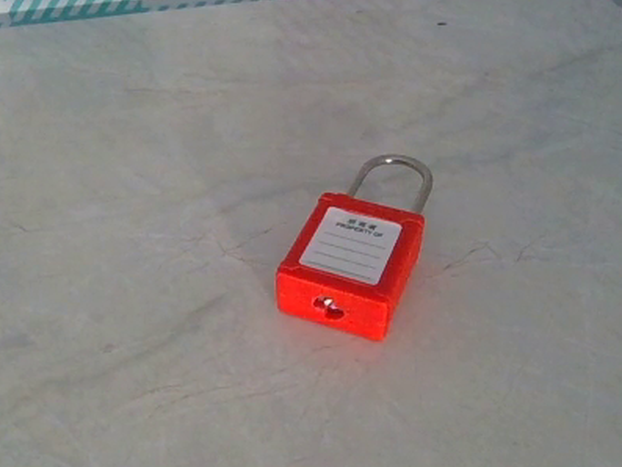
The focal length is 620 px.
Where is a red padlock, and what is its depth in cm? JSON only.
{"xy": [347, 270], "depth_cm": 20.1}
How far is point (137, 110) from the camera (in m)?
0.309
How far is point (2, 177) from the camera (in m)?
0.279
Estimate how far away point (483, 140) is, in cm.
27.6
